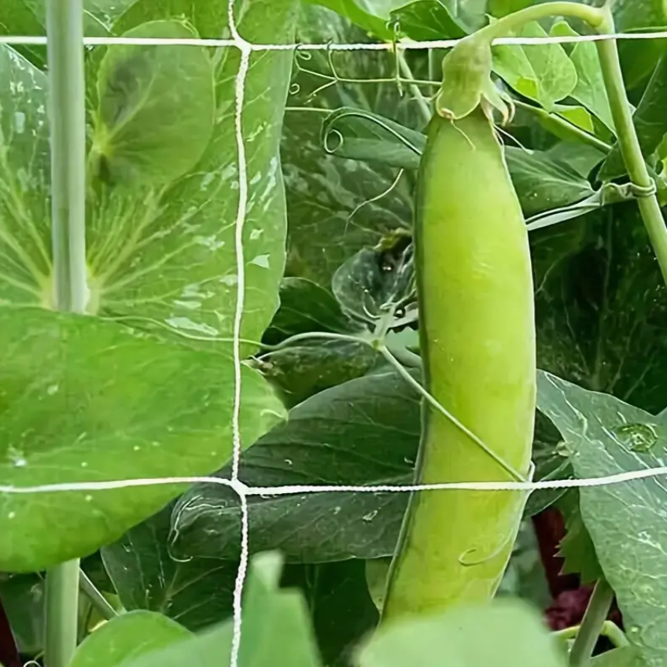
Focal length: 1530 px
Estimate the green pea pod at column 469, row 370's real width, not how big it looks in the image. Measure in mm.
Close to 15 millimeters.
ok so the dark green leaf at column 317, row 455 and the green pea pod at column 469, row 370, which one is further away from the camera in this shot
Farther: the dark green leaf
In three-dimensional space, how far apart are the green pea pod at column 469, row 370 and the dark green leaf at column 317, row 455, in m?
Approximately 0.055 meters.
